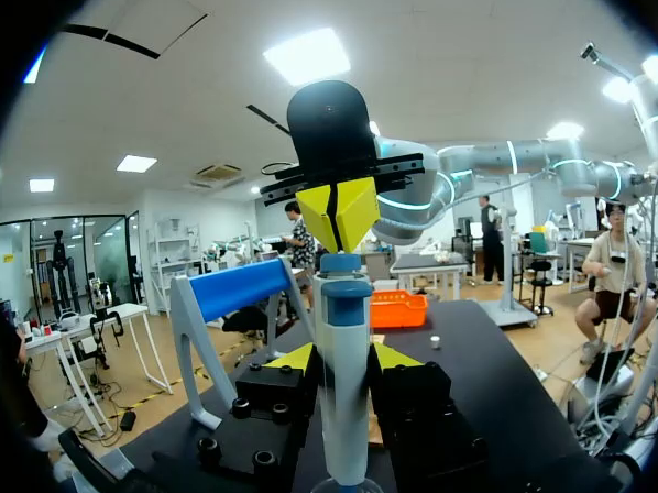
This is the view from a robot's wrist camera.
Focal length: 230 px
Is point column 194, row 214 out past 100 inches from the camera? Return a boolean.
true
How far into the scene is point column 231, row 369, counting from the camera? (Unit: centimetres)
179.9
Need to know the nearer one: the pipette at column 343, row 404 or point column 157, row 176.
pipette at column 343, row 404
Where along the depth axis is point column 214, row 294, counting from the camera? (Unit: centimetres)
31.0
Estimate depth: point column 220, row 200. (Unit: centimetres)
548.6
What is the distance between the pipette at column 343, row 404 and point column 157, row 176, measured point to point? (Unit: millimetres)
4744
